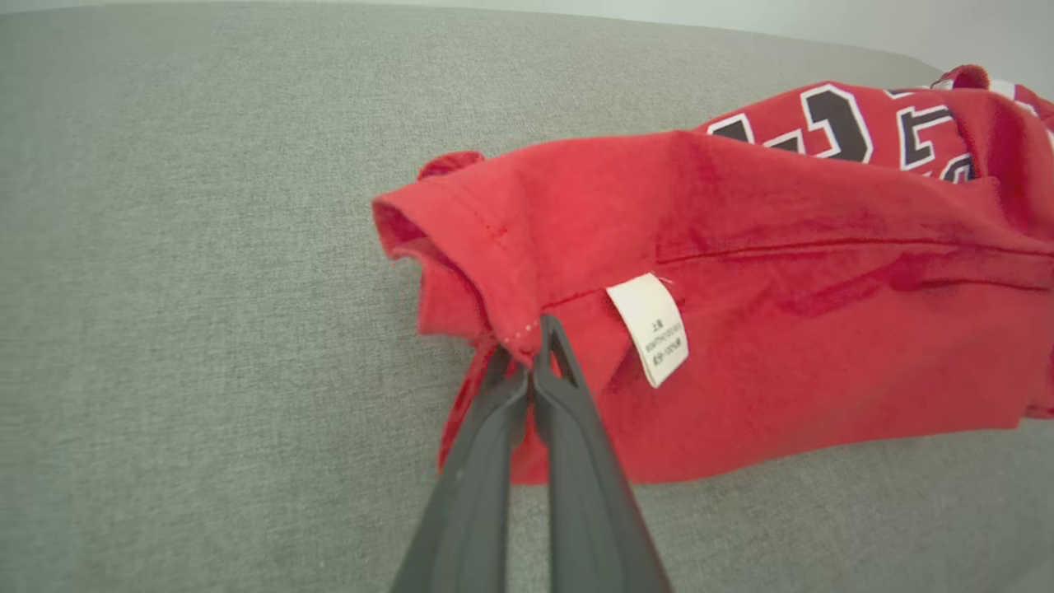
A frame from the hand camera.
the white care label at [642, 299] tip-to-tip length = 1.2 inches
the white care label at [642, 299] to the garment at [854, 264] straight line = 3.5 inches
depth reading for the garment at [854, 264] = 5.7 inches
